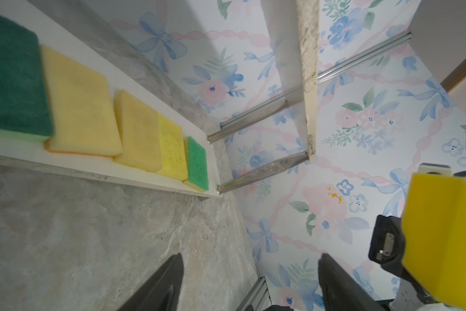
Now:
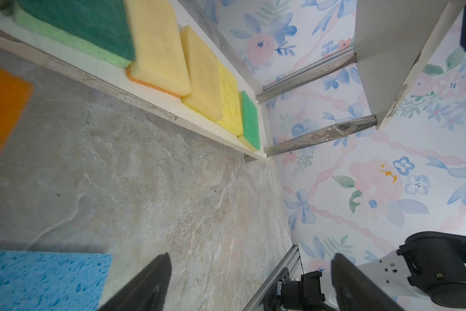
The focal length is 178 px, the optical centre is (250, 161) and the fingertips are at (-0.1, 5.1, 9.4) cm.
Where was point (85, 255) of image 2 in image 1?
out of view
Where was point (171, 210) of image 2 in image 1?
[103, 270]
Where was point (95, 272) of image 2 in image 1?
out of view
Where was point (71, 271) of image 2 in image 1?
out of view
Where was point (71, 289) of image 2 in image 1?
out of view
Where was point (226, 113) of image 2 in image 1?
[166, 163]
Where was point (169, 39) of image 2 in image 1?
[98, 107]
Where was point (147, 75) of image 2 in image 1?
[68, 146]
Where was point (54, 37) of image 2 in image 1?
out of view
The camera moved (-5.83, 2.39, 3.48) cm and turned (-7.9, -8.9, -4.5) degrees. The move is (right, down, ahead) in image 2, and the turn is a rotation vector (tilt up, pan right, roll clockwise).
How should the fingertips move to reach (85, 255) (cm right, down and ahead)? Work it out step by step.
Match in image 1: out of view, so can't triangulate
Depth by eye ≈ 16.0 cm
Right of the camera ≈ -14.9 cm
Down from the camera ≈ 7.9 cm
Offset = (right, down, depth) − fingertips = (-14.9, 7.9, 16.0) − (-0.1, 5.1, 9.4) = (-14.8, 2.8, 6.6) cm
Would closing now pinch that exact spot? no
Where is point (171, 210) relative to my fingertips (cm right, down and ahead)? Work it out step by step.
Match in image 1: (103, 270)
Lens distortion: small
With the camera's turn undone = (103, 270) rotated by (7.9, 8.9, 4.5) degrees = (146, 221)
Parallax in x = 146 − 171 = -25 px
Pixels from centre = 146 − 250 = -104 px
Depth = (focal length × move right − pixels from centre × move ahead) ÷ parallax = (178 × (-5.83) − (-104) × 3.48) ÷ (-25) = (-1037.74 − (-361.92)) ÷ (-25) = -675.82 ÷ (-25) = 27.0 cm
Right of the camera ≈ -12.0 cm
Down from the camera ≈ 6.9 cm
Offset = (right, down, depth) − fingertips = (-12.0, 6.9, 27.0) − (-0.1, 5.1, 9.4) = (-11.9, 1.8, 17.6) cm
Would closing now pinch that exact spot? no
